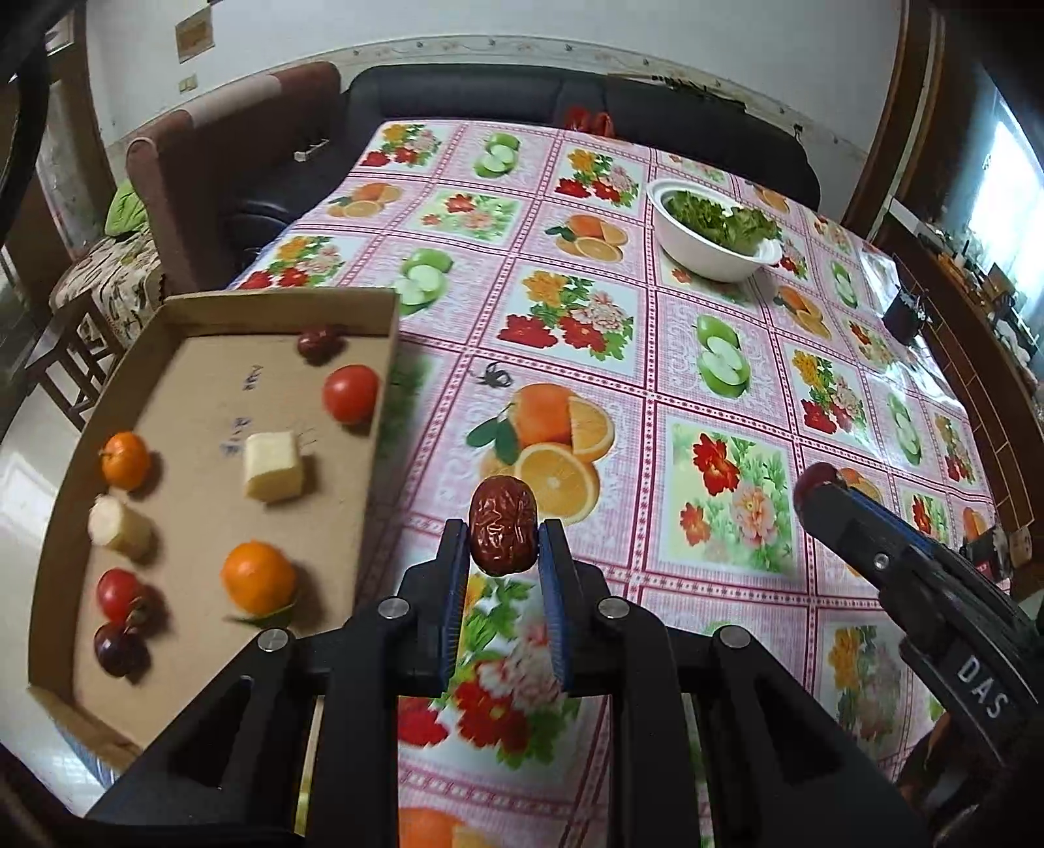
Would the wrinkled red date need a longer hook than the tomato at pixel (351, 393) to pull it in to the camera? no
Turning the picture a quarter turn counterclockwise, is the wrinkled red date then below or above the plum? below
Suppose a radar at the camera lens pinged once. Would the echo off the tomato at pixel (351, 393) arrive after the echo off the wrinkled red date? yes
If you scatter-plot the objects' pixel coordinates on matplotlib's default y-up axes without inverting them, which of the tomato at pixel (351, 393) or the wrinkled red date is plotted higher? the wrinkled red date
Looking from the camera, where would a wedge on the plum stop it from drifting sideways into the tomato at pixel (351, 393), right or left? left
